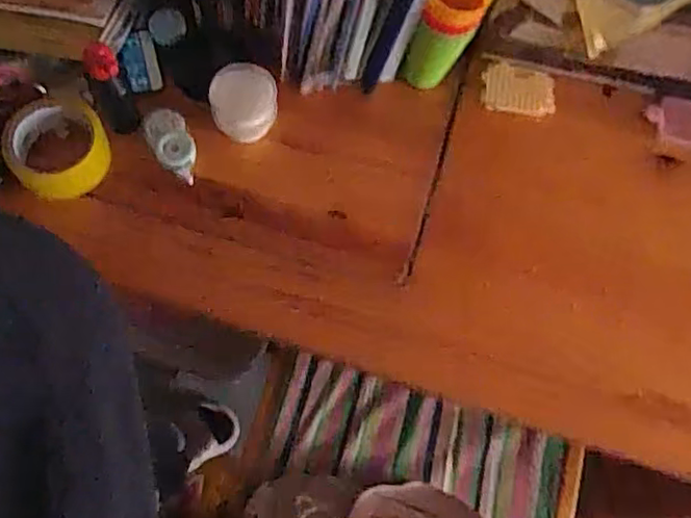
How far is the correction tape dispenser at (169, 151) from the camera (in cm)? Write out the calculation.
Opposite edges: (155, 109), (190, 185)
Physical span ≈ 8.6 cm
Apparent span = √((190 - 155)² + (185 - 109)²) = 84 px
Focal length ≈ 650 px
Distance from the camera = focal length · physical span / apparent span = 650 · 8.6 / 84 = 66.5 cm
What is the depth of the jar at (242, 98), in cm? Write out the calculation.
Opposite edges: (243, 63), (243, 143)
Physical span ≈ 8.1 cm
Apparent span = 143 - 63 = 80 px
Distance from the camera = focal length · physical span / apparent span = 650 · 8.1 / 80 = 65.8 cm
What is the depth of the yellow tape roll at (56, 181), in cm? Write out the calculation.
Opposite edges: (1, 149), (111, 149)
Physical span ≈ 11.0 cm
Apparent span = 111 - 1 = 110 px
Distance from the camera = focal length · physical span / apparent span = 650 · 11.0 / 110 = 65.0 cm
